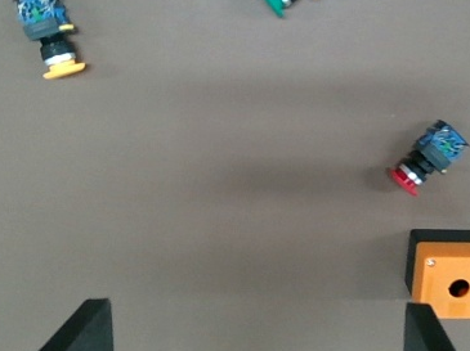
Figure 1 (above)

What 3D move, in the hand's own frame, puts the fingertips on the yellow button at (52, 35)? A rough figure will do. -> 0.21 m left, 0.11 m up, 0.32 m forward
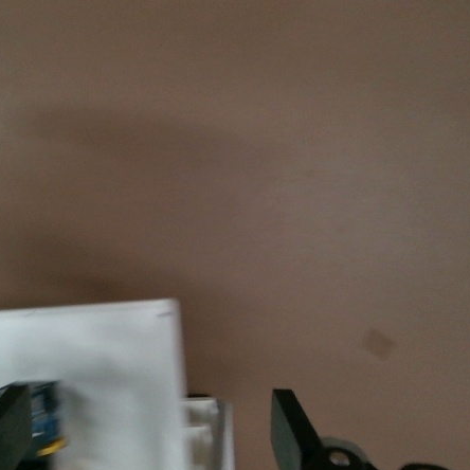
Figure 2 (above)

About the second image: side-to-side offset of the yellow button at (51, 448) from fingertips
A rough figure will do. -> 0.06 m left
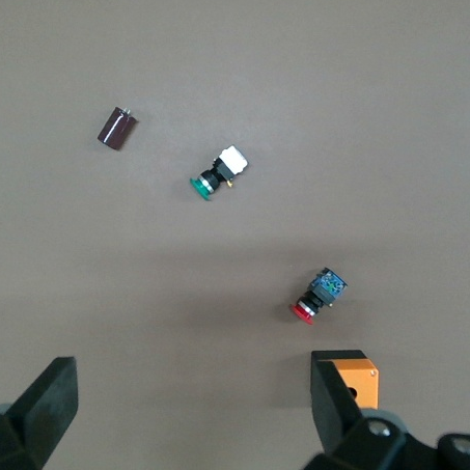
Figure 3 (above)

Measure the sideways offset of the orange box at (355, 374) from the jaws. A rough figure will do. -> 0.19 m right
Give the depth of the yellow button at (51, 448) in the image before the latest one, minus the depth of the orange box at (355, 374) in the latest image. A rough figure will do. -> -0.30 m
